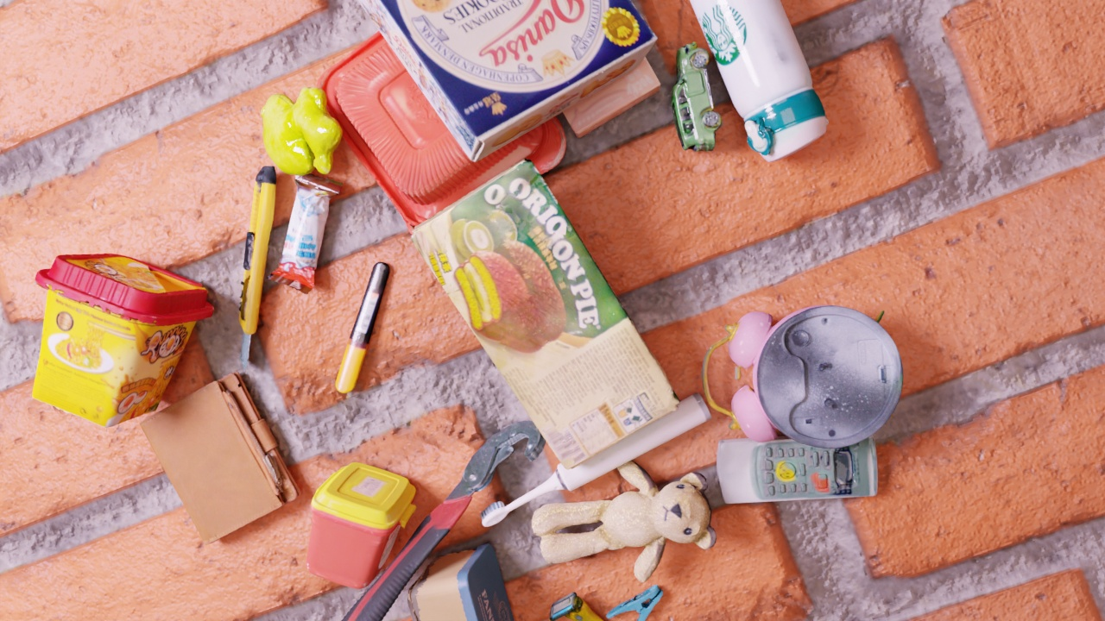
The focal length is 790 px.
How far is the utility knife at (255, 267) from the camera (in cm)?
71.5
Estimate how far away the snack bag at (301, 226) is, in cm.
71.0
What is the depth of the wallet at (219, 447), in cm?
72.8
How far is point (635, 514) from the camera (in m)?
0.651
